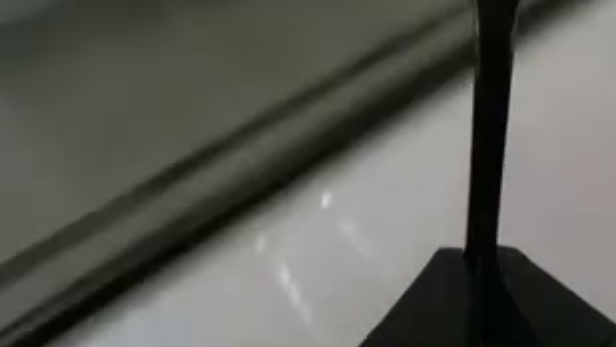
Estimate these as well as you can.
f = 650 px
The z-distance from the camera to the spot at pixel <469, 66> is 476 mm.
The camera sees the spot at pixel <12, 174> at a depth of 2034 mm.
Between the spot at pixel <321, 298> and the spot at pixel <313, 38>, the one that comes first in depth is the spot at pixel <321, 298>.
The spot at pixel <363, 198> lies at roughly 423 mm from the camera.
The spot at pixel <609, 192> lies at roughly 363 mm from the camera.
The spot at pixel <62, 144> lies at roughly 2061 mm from the camera.
